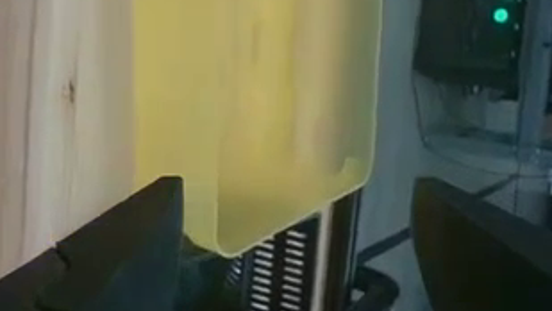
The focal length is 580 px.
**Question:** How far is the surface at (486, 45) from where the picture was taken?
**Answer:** Approx. 2.69m

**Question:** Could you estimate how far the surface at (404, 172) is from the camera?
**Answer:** Approx. 2.98m

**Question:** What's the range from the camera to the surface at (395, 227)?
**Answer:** Approx. 2.99m

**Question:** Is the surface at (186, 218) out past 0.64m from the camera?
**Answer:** No

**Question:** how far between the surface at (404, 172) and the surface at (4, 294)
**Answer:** Approx. 3.00m

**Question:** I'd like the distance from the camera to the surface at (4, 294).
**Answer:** Approx. 0.06m

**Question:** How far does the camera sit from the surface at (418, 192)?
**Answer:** Approx. 0.11m

